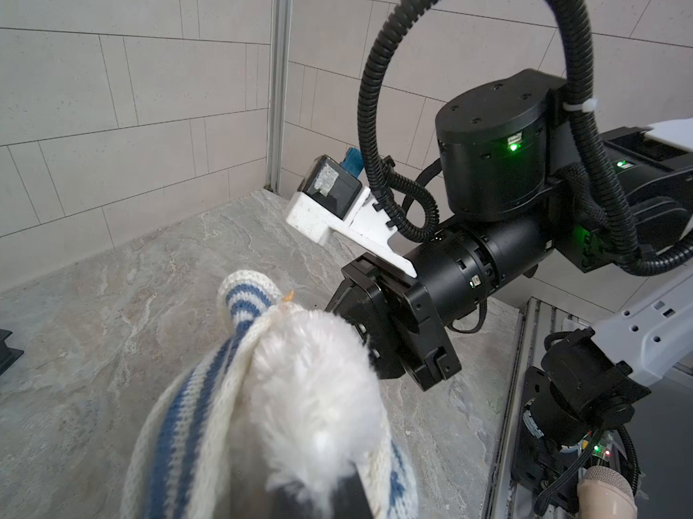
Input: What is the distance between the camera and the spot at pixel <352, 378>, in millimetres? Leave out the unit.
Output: 82
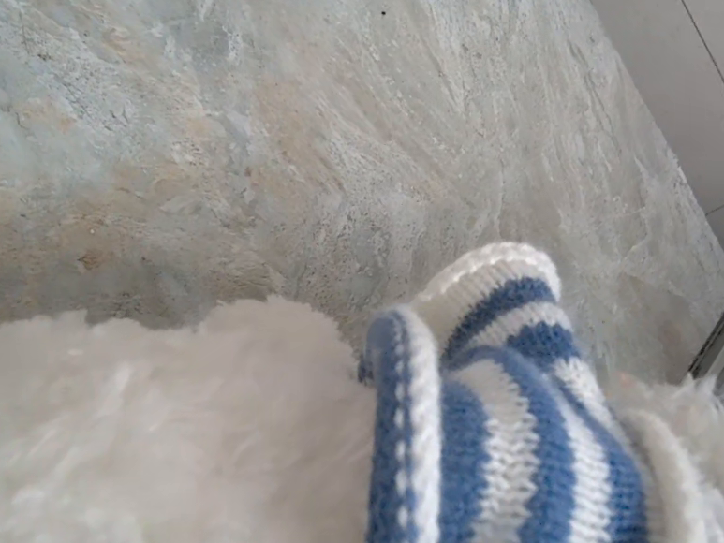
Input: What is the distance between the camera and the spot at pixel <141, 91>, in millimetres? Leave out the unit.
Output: 309
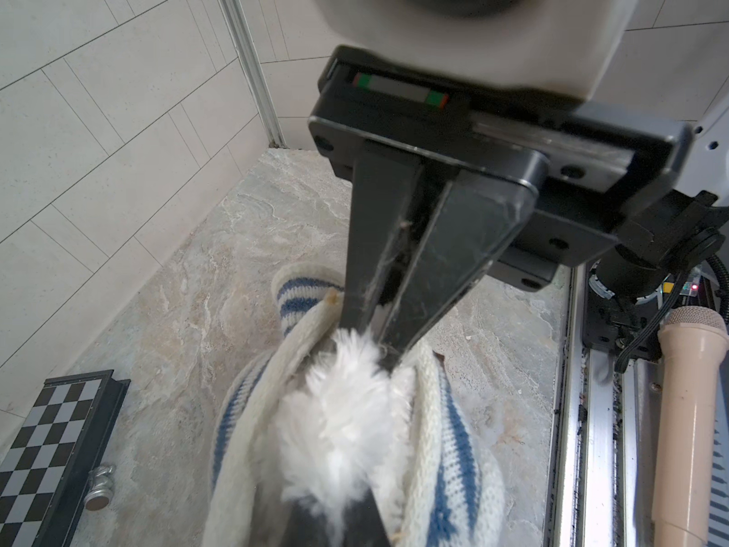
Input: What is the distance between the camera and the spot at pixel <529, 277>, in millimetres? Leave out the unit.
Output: 127
